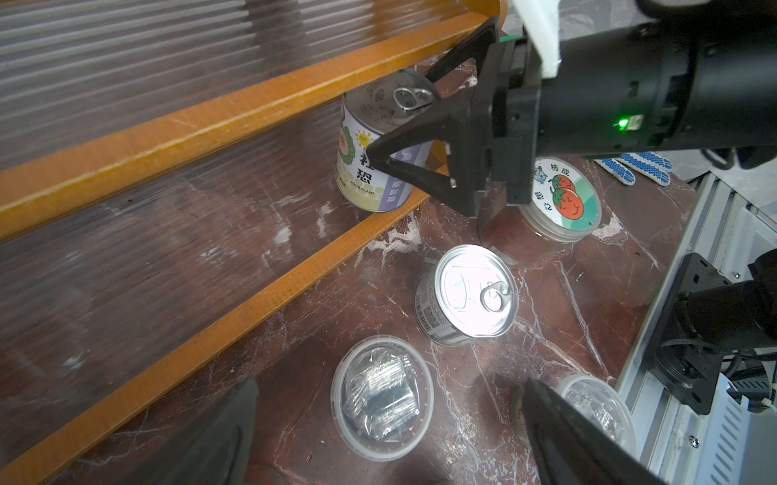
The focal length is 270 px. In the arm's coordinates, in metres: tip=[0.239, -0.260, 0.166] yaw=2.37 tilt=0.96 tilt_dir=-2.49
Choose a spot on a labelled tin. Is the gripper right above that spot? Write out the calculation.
Labelled tin: at (369, 184)
Where the gripper would land: (357, 393)
Error right in the picture ≈ 0.000 m
Error up in the picture ≈ 0.138 m
Picture right, in the arm's axes = (cos(yaw), sin(yaw)) = (cos(2.37), sin(2.37)) = (-0.717, 0.697)
Picture up, in the arm's axes = (-sin(yaw), cos(yaw)) = (-0.697, -0.717)
Move = error right × picture right + error up × picture up = 0.000 × (-0.717, 0.697) + 0.138 × (-0.697, -0.717) = (-0.096, -0.099) m
Goal = tip + move = (0.239, -0.260) + (-0.096, -0.099) = (0.143, -0.359) m
Length of the move = √((-0.096)² + (-0.099)²) = 0.138 m
Lined up (within 0.02 m)? 0.138 ≥ 0.02, so no
